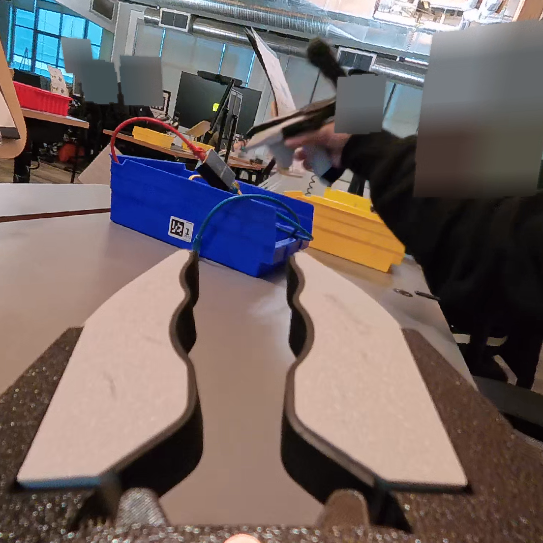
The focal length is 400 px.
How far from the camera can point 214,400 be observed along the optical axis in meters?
0.27

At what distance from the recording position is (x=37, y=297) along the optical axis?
12.90 inches

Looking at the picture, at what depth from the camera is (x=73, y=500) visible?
0.181 ft

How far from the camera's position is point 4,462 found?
2.33 inches

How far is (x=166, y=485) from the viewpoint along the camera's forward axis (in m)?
0.07

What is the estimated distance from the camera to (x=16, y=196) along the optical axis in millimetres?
607
